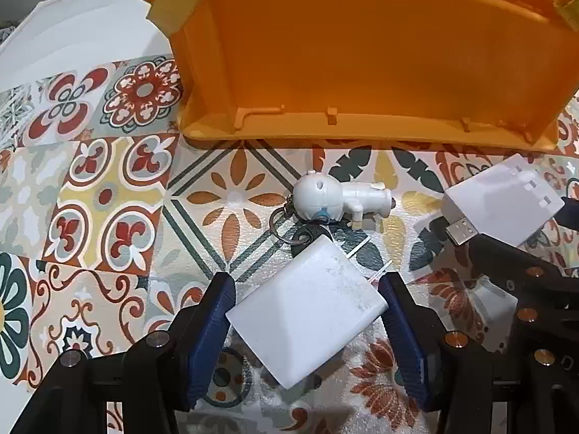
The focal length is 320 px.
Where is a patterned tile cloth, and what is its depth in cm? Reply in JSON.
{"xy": [69, 222], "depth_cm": 16.9}
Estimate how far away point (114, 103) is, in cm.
21.8
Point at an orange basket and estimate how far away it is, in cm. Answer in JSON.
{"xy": [437, 32], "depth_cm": 12.9}
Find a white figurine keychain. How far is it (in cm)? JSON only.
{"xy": [320, 199], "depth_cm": 15.7}
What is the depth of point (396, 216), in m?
0.18
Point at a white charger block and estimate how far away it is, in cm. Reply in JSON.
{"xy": [316, 303], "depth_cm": 10.1}
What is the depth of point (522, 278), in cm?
9.7
